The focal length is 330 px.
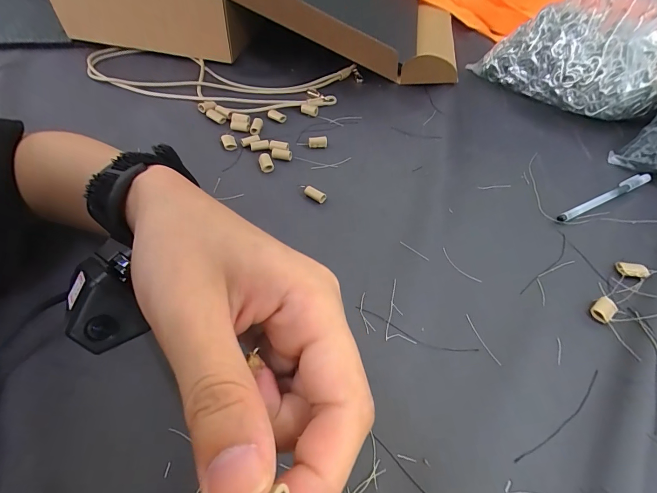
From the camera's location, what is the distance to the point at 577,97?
41.8 cm

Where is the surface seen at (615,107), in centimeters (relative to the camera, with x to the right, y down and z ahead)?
(34.7, -16.8, 40.4)

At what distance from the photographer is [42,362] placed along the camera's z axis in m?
0.216

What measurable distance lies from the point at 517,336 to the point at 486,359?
0.033 m

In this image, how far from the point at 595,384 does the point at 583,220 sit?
17.5 centimetres

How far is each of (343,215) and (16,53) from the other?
1.638 feet

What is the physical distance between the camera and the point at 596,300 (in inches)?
10.61

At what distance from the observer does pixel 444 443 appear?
0.665 feet

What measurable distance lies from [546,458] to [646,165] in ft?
1.176

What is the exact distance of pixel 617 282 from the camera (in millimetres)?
288

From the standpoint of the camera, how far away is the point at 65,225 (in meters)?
0.241

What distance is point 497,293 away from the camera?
272 millimetres

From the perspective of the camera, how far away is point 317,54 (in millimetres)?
488

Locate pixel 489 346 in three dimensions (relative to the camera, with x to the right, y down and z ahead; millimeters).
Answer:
(117, 73, 243)

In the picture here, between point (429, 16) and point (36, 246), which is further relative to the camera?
point (429, 16)

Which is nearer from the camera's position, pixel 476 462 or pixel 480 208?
pixel 476 462

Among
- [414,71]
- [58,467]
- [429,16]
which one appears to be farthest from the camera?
[429,16]

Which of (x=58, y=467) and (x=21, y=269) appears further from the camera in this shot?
(x=21, y=269)

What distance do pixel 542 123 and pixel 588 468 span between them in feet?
1.320

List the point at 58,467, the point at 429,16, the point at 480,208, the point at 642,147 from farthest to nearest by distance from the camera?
the point at 429,16 → the point at 642,147 → the point at 480,208 → the point at 58,467

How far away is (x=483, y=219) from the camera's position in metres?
0.324

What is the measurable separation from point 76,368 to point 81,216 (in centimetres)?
10.3

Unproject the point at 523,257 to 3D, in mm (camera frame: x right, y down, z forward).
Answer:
(174, 10, 297)
